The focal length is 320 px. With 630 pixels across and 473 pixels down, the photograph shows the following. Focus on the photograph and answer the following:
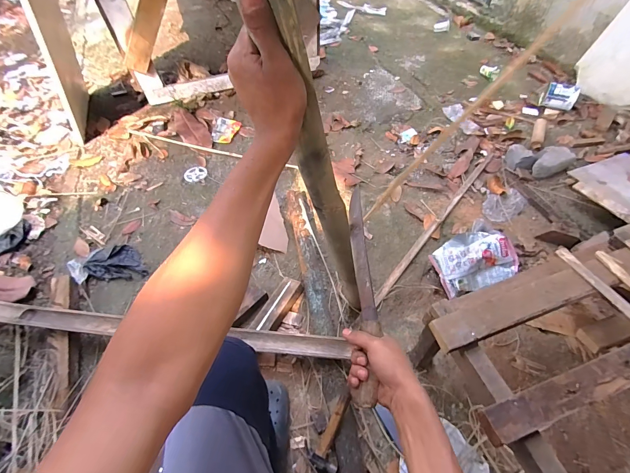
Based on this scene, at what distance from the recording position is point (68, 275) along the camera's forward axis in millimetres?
1070

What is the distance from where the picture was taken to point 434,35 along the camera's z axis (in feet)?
6.66

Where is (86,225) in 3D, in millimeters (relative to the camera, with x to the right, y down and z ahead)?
(-906, -44, 1263)

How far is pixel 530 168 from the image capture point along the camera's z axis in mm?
1263

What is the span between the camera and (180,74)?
1725 mm

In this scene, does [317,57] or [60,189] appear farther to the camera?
[317,57]

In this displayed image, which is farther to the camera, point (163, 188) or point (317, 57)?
point (317, 57)

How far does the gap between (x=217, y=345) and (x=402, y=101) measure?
1.70m

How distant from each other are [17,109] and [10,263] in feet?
4.12

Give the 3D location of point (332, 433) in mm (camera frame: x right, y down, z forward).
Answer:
(42, 468, 756)

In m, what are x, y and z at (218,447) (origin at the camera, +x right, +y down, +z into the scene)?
(-0.117, 0.255, 0.386)

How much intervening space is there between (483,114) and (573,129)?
15.24 inches

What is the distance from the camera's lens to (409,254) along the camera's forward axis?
110.1 centimetres

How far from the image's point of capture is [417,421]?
383 mm

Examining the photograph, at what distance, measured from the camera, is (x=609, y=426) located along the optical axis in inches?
31.04

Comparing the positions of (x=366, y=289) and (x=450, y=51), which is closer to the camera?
(x=366, y=289)

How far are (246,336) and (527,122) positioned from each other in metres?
1.53

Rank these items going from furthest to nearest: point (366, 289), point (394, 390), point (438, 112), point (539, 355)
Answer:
point (438, 112) > point (539, 355) > point (366, 289) > point (394, 390)

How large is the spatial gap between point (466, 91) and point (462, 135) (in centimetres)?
35.8

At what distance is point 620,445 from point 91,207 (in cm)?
185.5

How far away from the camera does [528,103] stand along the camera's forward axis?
1.51 metres

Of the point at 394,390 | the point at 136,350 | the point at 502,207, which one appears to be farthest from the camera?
the point at 502,207

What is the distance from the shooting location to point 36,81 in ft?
6.60
